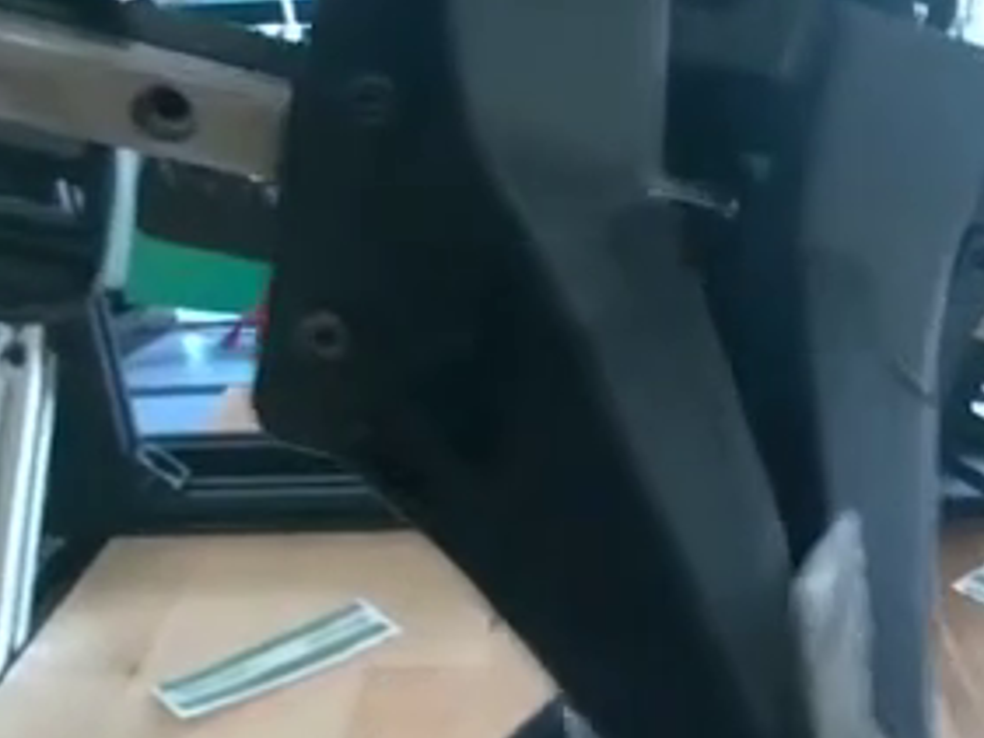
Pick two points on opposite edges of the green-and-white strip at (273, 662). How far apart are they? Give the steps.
Real size ≈ 8.8 cm
Edge pixels: (170, 706), (386, 616)
Apparent size = √((386 − 170)² + (706 − 616)²) = 234 px
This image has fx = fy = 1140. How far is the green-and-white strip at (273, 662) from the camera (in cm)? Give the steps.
Depth = focal length × real size ÷ apparent size = 1140 × 8.8 ÷ 234 = 42.9 cm
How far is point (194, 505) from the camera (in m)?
0.52
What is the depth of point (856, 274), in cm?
9.8
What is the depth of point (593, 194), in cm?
9.2
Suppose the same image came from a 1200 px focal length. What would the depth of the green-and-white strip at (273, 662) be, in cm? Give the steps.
Depth = focal length × real size ÷ apparent size = 1200 × 8.8 ÷ 234 = 45.1 cm
